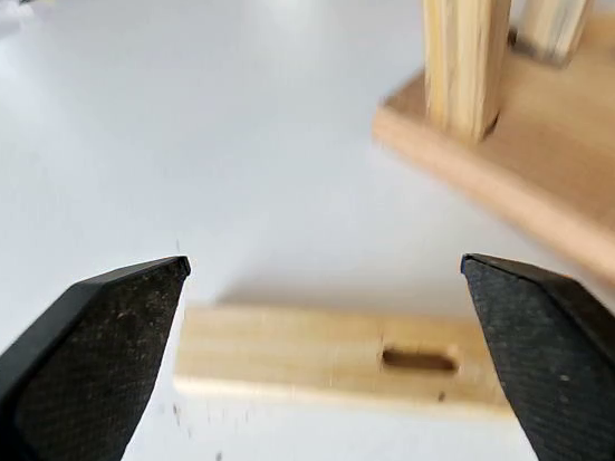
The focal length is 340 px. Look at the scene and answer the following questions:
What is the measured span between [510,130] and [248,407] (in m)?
0.208

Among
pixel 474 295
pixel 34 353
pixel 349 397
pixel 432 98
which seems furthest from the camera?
pixel 432 98

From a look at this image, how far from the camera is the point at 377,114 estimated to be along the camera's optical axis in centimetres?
22.8

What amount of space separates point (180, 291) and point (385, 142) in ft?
0.591

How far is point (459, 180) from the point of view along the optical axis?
0.199m

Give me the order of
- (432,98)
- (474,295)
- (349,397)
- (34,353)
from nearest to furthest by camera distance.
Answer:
(34,353) < (474,295) < (349,397) < (432,98)

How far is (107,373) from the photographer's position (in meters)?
0.065

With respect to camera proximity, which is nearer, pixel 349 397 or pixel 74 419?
pixel 74 419

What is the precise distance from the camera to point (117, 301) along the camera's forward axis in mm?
70

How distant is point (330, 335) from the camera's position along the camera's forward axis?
0.154 meters

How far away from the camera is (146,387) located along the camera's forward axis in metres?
0.078

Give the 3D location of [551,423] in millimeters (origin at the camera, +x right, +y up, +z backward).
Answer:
(46, -36, -62)

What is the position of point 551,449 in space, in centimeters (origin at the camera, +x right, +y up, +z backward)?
(4.6, -4.1, -6.1)

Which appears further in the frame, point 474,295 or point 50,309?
point 474,295

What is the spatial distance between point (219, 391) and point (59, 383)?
0.351 ft

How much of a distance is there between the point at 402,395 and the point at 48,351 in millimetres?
124

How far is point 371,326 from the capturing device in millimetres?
154

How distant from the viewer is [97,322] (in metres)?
0.064

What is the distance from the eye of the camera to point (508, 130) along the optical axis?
0.658 feet

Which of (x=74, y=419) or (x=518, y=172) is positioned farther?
(x=518, y=172)

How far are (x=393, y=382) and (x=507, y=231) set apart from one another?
0.365ft

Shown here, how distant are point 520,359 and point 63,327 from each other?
89 millimetres

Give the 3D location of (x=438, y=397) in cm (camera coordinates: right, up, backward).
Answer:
(5.2, -6.7, -13.3)
